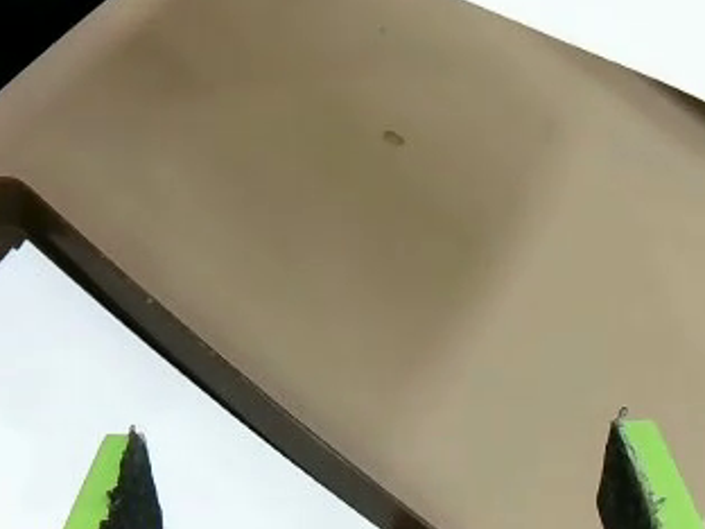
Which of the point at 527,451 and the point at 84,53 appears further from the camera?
the point at 84,53

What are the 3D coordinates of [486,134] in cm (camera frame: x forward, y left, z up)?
(61.1, -10.3, 9.8)

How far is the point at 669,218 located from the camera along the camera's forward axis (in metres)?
0.618

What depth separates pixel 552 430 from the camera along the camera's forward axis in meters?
0.538

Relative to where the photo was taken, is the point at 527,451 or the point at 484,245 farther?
the point at 484,245

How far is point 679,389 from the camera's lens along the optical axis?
568mm

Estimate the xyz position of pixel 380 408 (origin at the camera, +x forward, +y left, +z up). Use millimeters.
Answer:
(521, -18, -93)

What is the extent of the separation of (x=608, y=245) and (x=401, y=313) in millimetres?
176

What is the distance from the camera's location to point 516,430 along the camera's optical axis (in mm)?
533

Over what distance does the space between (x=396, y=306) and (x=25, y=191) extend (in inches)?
10.08

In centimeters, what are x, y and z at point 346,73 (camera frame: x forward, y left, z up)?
(60.6, 0.4, 14.4)

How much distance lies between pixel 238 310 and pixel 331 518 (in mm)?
146

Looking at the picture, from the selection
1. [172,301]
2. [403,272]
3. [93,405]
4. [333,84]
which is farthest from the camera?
[333,84]

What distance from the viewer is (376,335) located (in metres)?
0.538

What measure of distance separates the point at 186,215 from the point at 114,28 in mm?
165

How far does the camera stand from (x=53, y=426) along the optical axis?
1.542 feet

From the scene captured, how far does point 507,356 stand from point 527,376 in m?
0.020

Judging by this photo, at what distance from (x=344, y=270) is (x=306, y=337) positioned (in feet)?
0.179

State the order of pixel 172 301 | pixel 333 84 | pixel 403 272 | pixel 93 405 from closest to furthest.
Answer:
pixel 93 405 → pixel 172 301 → pixel 403 272 → pixel 333 84

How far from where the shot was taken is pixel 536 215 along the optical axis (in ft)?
1.948

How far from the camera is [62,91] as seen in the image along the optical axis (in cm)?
55.5

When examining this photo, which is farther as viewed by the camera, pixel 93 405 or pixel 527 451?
pixel 527 451

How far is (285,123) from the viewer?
0.580 meters
